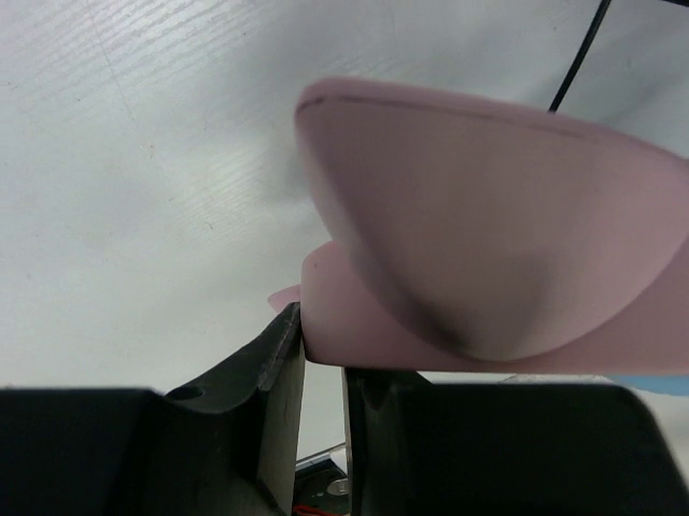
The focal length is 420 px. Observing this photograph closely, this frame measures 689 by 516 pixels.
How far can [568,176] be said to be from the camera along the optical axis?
0.262 feet

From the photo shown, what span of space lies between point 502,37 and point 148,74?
0.547 feet

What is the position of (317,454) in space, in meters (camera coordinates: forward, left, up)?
(0.401, 0.022, -0.181)

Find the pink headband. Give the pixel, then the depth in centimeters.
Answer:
(474, 269), 8.4 centimeters

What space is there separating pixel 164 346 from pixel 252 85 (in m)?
0.188

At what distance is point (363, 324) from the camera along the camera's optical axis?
0.338ft

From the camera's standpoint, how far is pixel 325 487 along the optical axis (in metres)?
0.435

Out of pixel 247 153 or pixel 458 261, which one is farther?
pixel 247 153

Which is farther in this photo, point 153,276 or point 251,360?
point 153,276

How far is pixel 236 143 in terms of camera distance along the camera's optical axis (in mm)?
214

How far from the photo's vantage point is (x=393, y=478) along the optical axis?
0.042 m

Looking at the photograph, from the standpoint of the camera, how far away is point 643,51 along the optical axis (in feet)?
0.686

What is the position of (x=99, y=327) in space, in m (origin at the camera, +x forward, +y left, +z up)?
(0.275, 0.158, -0.041)

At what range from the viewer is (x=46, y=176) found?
21.3 centimetres

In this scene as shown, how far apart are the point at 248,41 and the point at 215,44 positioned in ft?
0.047

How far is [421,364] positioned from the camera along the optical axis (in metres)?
0.096

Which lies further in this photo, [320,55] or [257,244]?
[257,244]

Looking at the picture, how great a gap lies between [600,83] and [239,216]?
0.205 m
